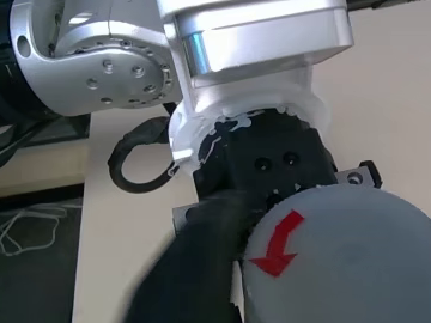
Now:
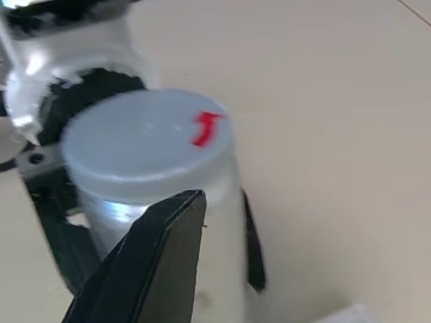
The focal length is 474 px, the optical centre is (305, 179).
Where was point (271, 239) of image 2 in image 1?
hidden
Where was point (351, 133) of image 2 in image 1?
out of view
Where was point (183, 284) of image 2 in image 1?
on the gripper
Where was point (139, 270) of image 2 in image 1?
on the gripper
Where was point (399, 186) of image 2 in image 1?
out of view
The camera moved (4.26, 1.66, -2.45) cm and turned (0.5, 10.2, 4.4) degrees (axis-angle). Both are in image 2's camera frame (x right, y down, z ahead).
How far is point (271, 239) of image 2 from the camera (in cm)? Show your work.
In image 1: hidden, so can't triangulate
Estimated depth ≈ 34.6 cm
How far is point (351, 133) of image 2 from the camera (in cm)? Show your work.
In image 1: out of view, so can't triangulate
Estimated depth ≈ 45.3 cm
